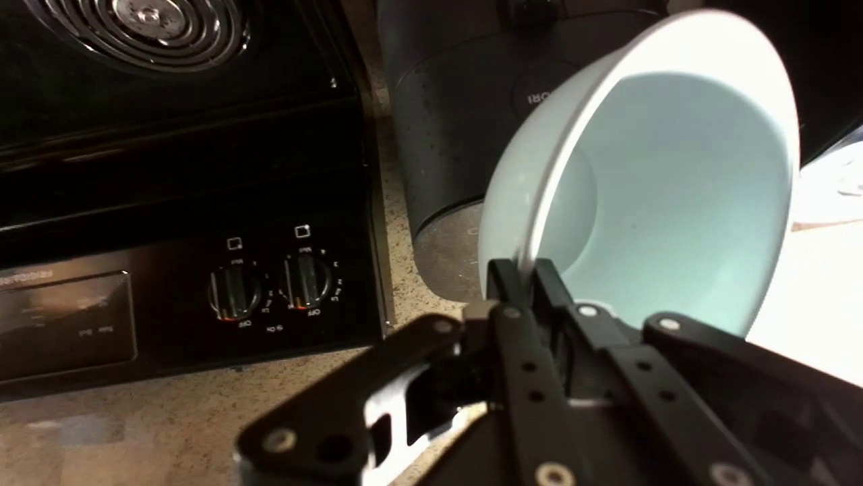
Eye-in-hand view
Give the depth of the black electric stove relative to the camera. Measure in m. 0.563
